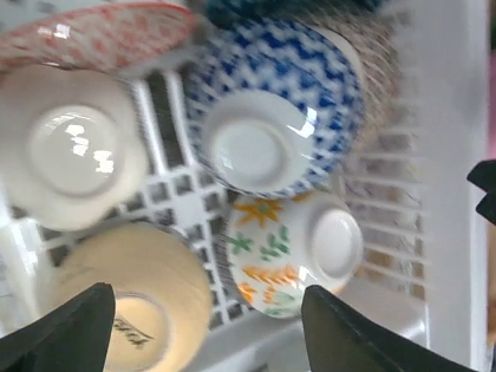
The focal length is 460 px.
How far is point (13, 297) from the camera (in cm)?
30.3
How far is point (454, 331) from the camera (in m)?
0.309
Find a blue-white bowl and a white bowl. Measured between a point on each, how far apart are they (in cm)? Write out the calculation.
Blue-white bowl: pixel (274, 92), depth ≈ 24.8 cm
White bowl: pixel (69, 152), depth ≈ 24.2 cm
Gap in the image plane ≈ 11.4 cm
Depth gap = 24.8 - 24.2 = 0.6 cm
Distance = √(gap in the image plane² + depth gap²) = √(11.4² + 0.6²) = 11.4 cm
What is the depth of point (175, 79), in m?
0.282
